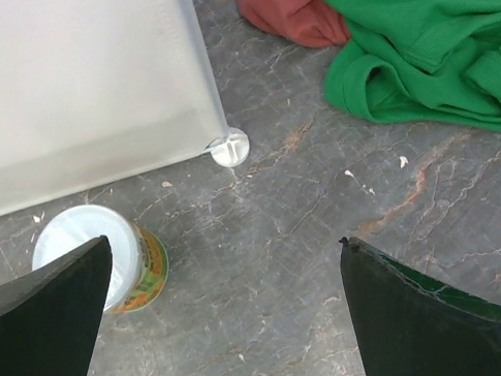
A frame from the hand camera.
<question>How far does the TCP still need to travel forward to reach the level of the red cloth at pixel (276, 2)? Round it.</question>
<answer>Approx. 28 centimeters.</answer>
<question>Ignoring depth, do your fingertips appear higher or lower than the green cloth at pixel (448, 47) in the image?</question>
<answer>In the image, the fingertips appear lower than the green cloth at pixel (448, 47).</answer>
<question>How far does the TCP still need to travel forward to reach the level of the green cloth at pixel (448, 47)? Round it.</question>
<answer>Approx. 20 centimeters.</answer>
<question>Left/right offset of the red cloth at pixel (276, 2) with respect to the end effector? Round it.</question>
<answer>Something like 4 centimeters right.</answer>
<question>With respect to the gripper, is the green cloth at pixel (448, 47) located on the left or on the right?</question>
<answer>Pretty sure it's right.</answer>
